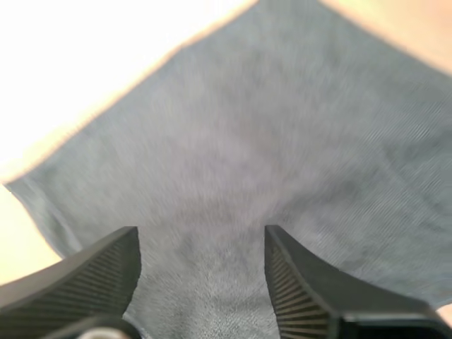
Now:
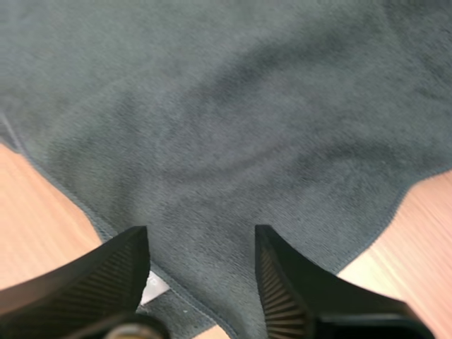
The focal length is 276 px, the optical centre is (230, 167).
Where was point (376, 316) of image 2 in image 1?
on the gripper
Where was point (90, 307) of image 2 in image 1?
on the gripper
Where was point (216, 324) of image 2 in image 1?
out of view
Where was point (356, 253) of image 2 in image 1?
out of view
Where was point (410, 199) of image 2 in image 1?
out of view
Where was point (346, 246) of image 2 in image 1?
out of view
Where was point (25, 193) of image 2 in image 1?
hidden
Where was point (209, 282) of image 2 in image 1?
out of view
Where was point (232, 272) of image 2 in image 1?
out of view
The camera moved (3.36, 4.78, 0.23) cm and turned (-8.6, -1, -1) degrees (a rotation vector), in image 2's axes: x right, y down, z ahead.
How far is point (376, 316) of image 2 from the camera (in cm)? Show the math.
Same point in image 1: it moves with the camera, so can't triangulate
Depth ≈ 4.8 cm
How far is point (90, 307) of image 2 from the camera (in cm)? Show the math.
Same point in image 1: it moves with the camera, so can't triangulate
Depth ≈ 7.4 cm
